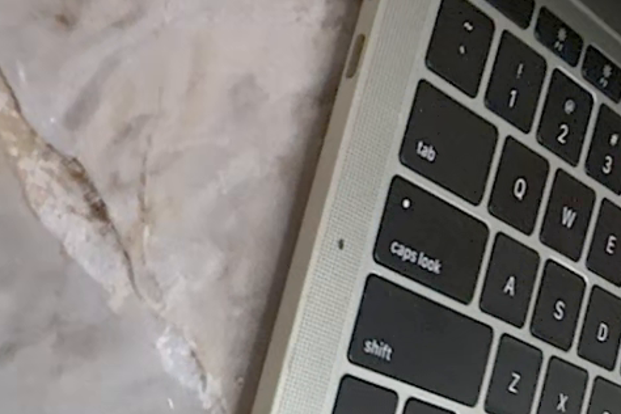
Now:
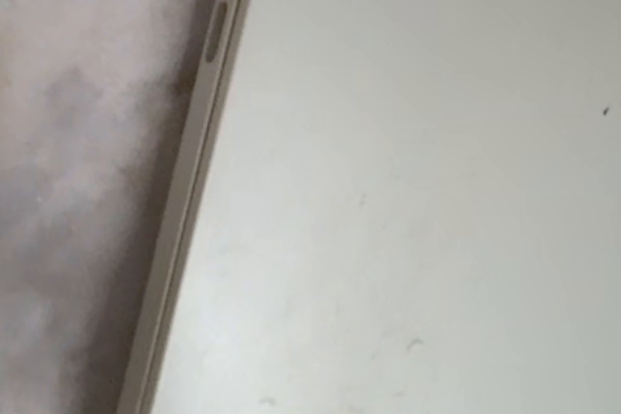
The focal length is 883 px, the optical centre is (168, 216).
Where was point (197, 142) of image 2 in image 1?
[336, 141]
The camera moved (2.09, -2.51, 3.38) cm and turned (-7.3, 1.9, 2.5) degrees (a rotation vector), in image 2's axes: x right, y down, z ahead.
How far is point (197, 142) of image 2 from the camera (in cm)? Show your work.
Match in image 1: (336, 141)
Lens distortion: small
With the camera's turn undone = (336, 141) rotated by (7.3, -1.9, -2.5) degrees = (303, 20)
Parallax in y = 20 − 142 = -122 px
Pixels from centre = 20 − 216 = -196 px
Depth = (focal length × move down − pixels from centre × move ahead) ÷ parallax = (883 × (-2.51) − (-196) × 3.38) ÷ (-122) = (-2216.33 − (-662.48)) ÷ (-122) = -1553.85 ÷ (-122) = 12.7 cm
